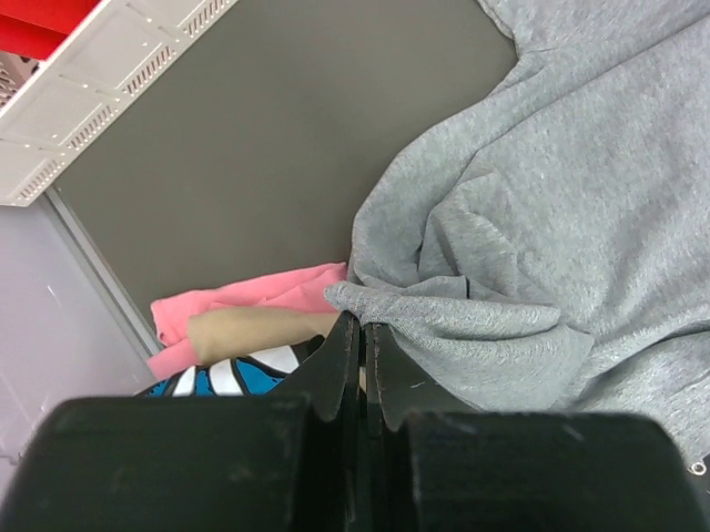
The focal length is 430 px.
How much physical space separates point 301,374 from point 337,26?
1.162ft

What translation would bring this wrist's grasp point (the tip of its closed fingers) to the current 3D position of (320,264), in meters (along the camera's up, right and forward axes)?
(0.021, -0.036, 0.228)

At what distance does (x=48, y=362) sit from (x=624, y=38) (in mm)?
552

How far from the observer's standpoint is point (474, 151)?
0.340 meters

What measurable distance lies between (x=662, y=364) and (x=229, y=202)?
37.4 cm

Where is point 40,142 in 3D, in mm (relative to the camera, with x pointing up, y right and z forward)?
(112, -289, 386)

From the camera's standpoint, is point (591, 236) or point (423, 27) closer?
point (591, 236)

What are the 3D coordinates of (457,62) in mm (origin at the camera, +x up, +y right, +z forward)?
(163, 77, 343)

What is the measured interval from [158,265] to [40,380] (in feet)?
0.458

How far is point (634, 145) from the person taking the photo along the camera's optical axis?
1.023 ft

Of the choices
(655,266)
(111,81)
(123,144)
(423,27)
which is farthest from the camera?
(123,144)

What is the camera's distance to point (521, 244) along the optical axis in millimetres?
330

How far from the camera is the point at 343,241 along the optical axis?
14.66 inches

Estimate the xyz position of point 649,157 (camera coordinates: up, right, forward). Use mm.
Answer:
(79, 209, 310)

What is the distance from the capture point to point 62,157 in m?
0.419

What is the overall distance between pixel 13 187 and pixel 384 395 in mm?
487

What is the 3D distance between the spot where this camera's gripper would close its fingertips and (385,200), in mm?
195

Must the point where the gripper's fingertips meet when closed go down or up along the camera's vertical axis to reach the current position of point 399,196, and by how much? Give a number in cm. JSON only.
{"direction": "up", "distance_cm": 7.3}

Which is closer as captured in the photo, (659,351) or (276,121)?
(659,351)

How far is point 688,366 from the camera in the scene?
0.311 meters

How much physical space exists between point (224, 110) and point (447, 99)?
7.83 inches

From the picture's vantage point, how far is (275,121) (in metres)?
0.381

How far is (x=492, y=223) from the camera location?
0.321 m

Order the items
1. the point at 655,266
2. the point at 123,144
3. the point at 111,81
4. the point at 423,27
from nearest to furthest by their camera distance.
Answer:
the point at 655,266, the point at 423,27, the point at 111,81, the point at 123,144

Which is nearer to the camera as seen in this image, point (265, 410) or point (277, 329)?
point (265, 410)

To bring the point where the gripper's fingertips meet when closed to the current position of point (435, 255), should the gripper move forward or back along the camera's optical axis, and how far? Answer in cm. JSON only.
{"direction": "forward", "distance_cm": 18.0}

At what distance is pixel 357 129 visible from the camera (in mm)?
365
